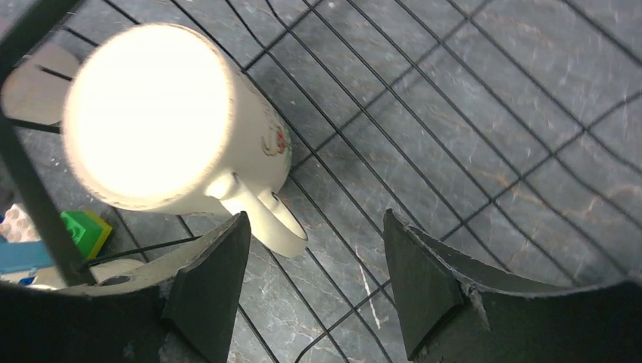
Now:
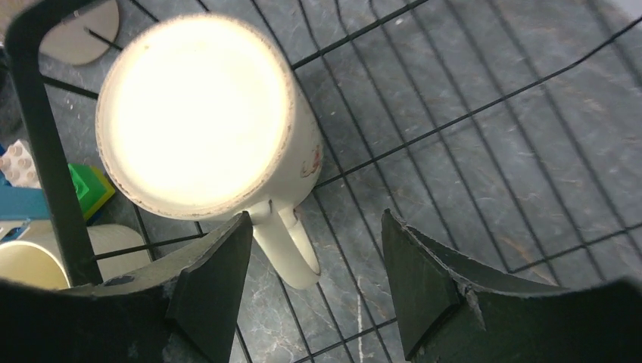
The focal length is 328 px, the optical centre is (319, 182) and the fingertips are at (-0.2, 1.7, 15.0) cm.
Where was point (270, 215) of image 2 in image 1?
[236, 186]
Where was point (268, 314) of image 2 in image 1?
[280, 306]
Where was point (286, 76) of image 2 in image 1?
[219, 56]
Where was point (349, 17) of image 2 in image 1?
[285, 13]
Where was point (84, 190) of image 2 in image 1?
[81, 232]
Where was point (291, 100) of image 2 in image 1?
[228, 77]
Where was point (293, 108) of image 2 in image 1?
[231, 83]
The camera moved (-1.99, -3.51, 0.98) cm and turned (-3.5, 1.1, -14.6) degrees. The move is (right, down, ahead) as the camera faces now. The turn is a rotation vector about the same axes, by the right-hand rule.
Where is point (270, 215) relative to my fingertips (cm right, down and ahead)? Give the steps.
Match in image 1: (236, 186)
Lens distortion: small
Corrected for the turn = (236, 186) rotated by (3.5, -1.1, 14.6) degrees = (233, 144)
Shift in y = 144 - 215 = -71 px
Pixels from centre = 144 - 182 = -38 px
Depth = (focal length × move down - pixels from centre × move ahead) / shift = (328 × (-3.51) - (-38) × 0.98) / (-71) = (-1151.28 - (-37.24)) / (-71) = -1114.04 / (-71) = 15.7 cm
Right of the camera = (x - centre x) × depth / focal length = (270 - 319) × 15.7 / 328 = -2.3 cm
Down from the camera = (y - centre y) × depth / focal length = (215 - 182) × 15.7 / 328 = 1.6 cm
Offset = (right, down, depth) - fingertips = (-2.3, 1.6, 15.7) - (-0.2, 1.7, 15.0) = (-2.1, -0.1, 0.7) cm
Would the fingertips close on that exact spot? maybe
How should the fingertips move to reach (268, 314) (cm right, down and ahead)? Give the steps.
Match in image 1: (280, 306)
Lens distortion: small
Corrected for the turn = (280, 306) rotated by (3.5, -1.1, 14.6) degrees = (247, 270)
Shift in y = 270 - 314 = -44 px
Pixels from centre = 270 - 182 = 88 px
Depth = (focal length × move down - pixels from centre × move ahead) / shift = (328 × (-3.51) - 88 × 0.98) / (-44) = (-1151.28 - 86.24) / (-44) = -1237.52 / (-44) = 28.1 cm
Right of the camera ≈ -4.4 cm
Down from the camera ≈ 11.5 cm
Offset = (right, down, depth) - fingertips = (-4.4, 11.5, 28.1) - (-0.2, 1.7, 15.0) = (-4.2, 9.8, 13.1) cm
Would the fingertips close on that exact spot? no
